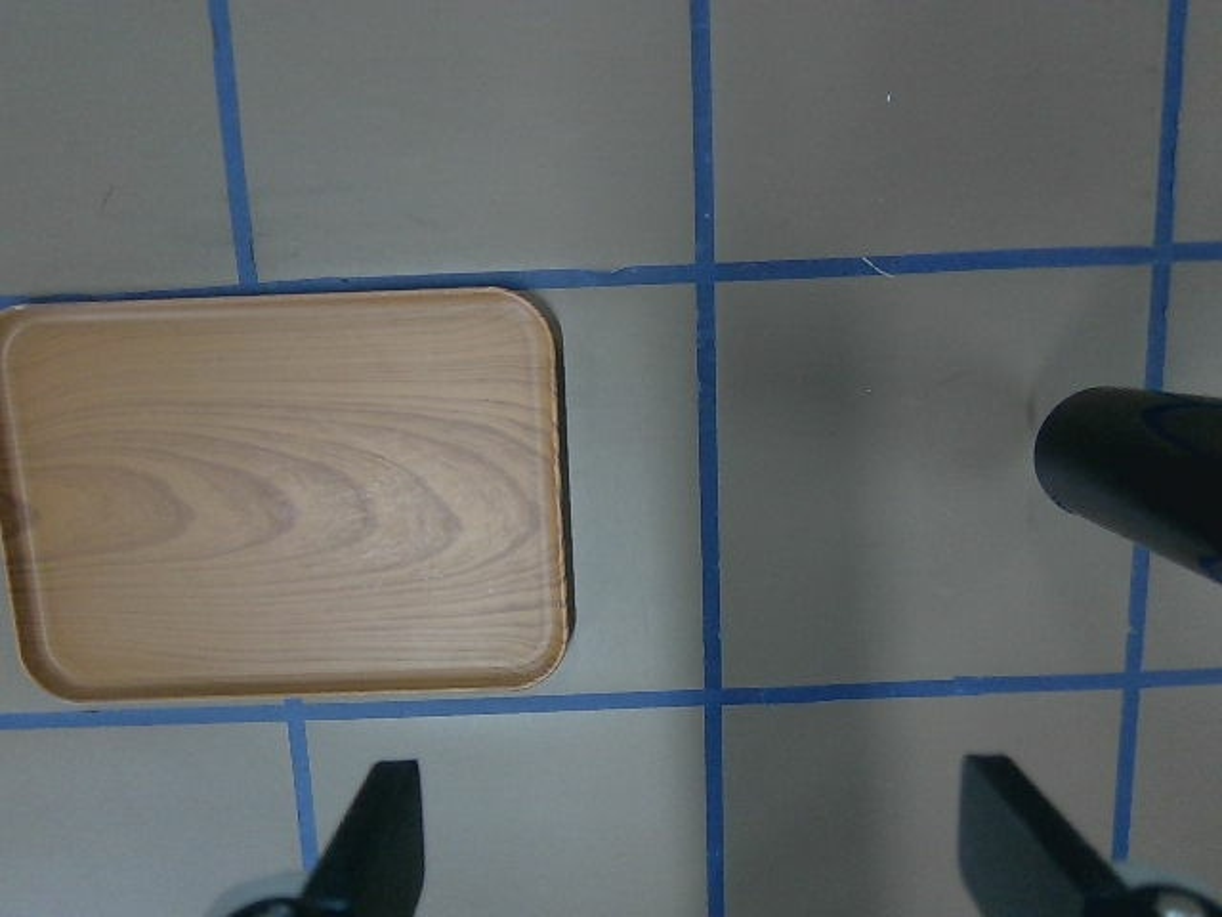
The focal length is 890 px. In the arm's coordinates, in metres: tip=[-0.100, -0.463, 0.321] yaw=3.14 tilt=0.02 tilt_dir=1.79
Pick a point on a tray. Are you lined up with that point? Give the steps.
Tray: at (289, 490)
Spot straight below the gripper: (640, 488)
Error right in the picture: about -0.195 m
Error up in the picture: about 0.005 m
Picture right, in the arm's axes = (cos(yaw), sin(yaw)) = (cos(3.14), sin(3.14)) = (-1.000, 0.002)
Picture up, in the arm's axes = (-sin(yaw), cos(yaw)) = (-0.002, -1.000)
Move = error right * picture right + error up * picture up = -0.195 * (-1.000, 0.002) + 0.005 * (-0.002, -1.000) = (0.195, -0.005) m
New position = tip + move = (-0.100, -0.463) + (0.195, -0.005) = (0.095, -0.468) m
Length of the move = sqrt(0.195^2 + (-0.005)^2) = 0.195 m
Lined up (within 0.02 m)? 0.195 >= 0.02, so no
